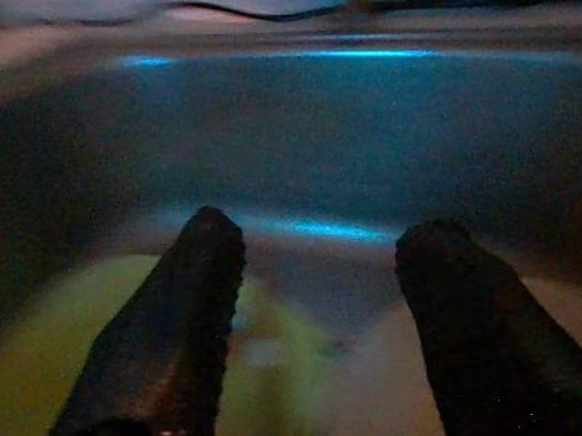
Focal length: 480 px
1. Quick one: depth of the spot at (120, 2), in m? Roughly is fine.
0.47 m from the camera.
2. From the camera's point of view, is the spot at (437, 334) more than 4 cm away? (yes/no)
Yes
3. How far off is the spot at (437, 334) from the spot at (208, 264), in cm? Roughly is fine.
4 cm
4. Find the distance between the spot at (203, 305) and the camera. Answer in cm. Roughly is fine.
It's 7 cm away.
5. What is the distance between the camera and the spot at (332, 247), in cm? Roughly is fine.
It's 43 cm away.
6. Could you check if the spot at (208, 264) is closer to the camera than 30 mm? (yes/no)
No
